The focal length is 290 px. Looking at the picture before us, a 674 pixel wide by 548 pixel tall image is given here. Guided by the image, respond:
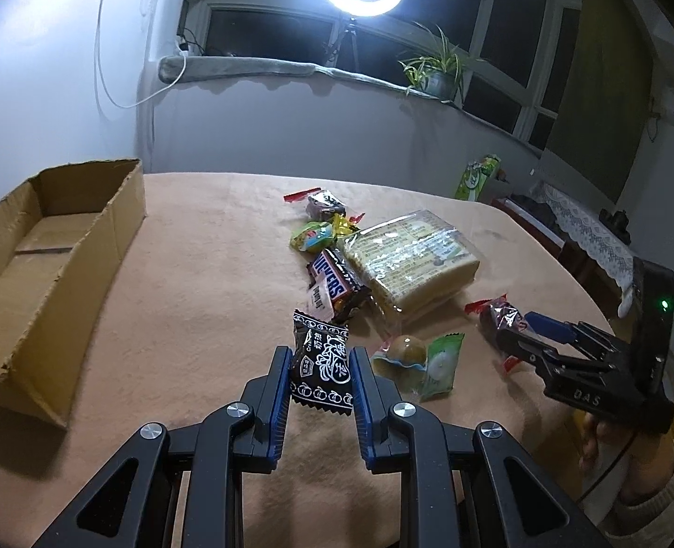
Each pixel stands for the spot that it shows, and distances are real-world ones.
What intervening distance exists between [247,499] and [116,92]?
0.703 meters

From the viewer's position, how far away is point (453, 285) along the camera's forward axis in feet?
0.766

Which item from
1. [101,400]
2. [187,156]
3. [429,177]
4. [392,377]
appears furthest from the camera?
[429,177]

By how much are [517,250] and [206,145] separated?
0.789 m

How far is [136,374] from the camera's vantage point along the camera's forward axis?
0.446 ft

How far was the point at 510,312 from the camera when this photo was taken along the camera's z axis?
21.1 cm

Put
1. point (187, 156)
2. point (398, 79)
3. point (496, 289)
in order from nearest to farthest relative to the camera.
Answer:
point (496, 289) < point (187, 156) < point (398, 79)

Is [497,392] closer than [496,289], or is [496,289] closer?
[497,392]

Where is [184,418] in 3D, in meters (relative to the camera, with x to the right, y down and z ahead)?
(-0.082, 0.078, 0.127)

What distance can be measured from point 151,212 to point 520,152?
132.9 cm

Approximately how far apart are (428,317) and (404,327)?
31 millimetres

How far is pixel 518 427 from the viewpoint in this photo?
16.6cm

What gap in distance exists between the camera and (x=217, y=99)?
24.51 inches

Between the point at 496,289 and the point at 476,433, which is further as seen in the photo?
the point at 496,289

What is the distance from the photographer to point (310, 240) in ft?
0.870

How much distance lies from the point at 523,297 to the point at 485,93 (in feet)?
6.357

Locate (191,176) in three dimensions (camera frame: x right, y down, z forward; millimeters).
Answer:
(-204, -140, 357)

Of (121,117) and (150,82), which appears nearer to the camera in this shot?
(121,117)

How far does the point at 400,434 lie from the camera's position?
0.229ft

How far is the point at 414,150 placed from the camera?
894mm

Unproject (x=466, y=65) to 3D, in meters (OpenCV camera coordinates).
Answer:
(0.852, -1.343, 1.366)

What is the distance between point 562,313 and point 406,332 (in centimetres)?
27.4

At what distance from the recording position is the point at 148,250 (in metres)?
0.224
